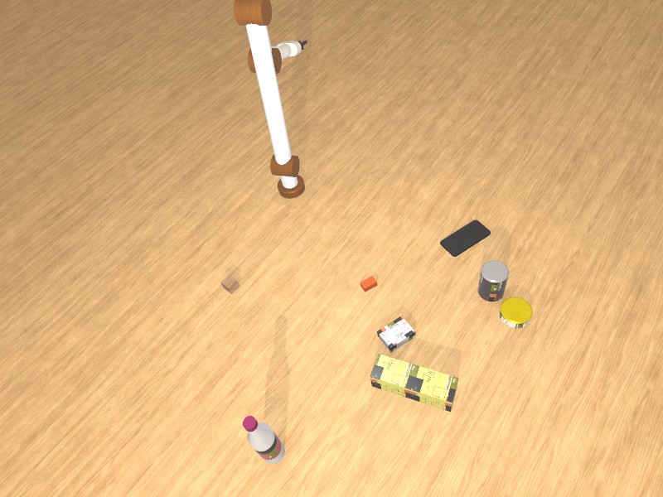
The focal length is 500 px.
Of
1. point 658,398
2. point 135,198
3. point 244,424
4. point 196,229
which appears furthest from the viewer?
point 135,198

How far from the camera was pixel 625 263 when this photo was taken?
147.4 centimetres

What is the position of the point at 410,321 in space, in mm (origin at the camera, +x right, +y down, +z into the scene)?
(230, 213, 1459)

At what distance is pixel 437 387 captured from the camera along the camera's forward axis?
1.26m

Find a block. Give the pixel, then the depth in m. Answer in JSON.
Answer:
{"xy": [368, 283], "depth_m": 1.534}

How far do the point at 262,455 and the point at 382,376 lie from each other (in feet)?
1.16

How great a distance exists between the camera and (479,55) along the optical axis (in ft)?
7.16

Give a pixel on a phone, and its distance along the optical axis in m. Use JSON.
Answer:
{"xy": [465, 238], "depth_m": 1.600}

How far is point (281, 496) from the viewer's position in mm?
1224

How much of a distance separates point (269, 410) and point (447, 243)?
2.433 feet

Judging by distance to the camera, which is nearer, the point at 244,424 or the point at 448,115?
the point at 244,424

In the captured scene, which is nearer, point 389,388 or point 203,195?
point 389,388

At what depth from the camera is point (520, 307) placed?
1398mm

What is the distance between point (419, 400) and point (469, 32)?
174.7 cm

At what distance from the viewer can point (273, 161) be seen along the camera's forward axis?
173.0 centimetres

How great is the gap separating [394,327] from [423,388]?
0.21 m

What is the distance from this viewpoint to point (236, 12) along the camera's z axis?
4.474 feet

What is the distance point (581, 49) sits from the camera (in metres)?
2.11

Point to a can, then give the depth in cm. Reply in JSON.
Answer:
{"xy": [492, 281], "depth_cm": 137.7}

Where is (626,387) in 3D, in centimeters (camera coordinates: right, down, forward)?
(74.3, 34.9, 126.4)
